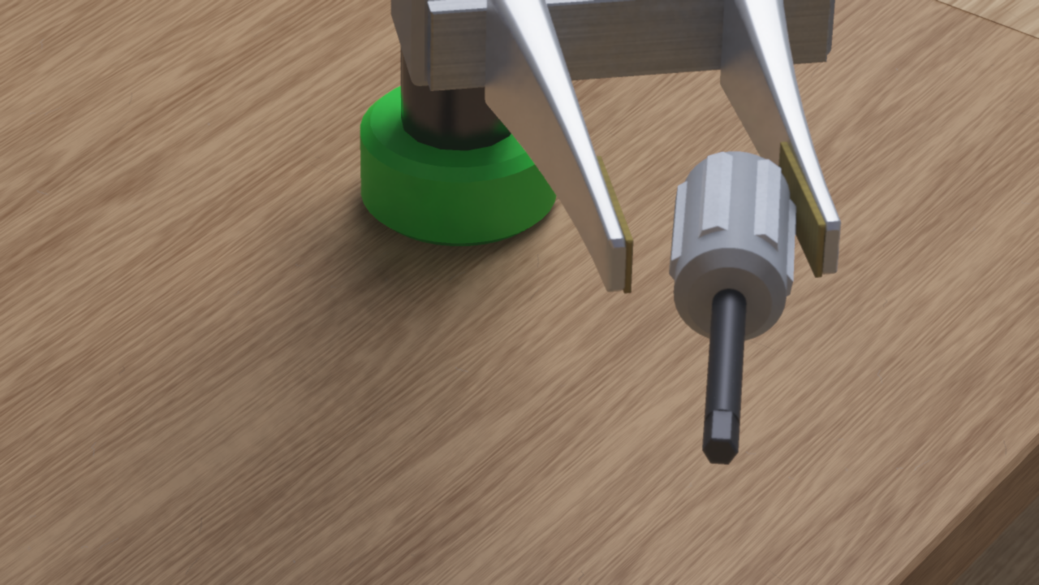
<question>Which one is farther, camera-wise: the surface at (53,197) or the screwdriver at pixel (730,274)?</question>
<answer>surface at (53,197)</answer>
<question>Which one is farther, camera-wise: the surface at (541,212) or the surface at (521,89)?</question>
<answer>surface at (541,212)</answer>
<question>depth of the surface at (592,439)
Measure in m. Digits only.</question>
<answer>1.26</answer>
